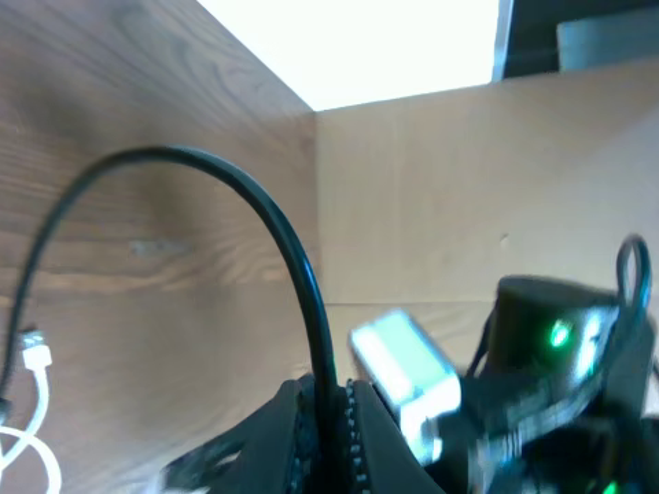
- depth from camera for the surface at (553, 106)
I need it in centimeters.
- I'd estimate 82.2 cm.
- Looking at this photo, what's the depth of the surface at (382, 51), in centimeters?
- 72.1 cm from the camera.
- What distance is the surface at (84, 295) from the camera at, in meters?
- Maybe 0.367 m.
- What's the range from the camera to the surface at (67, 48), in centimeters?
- Roughly 36.1 cm from the viewpoint.
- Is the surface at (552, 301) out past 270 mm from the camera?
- Nope
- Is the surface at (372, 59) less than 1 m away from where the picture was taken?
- Yep
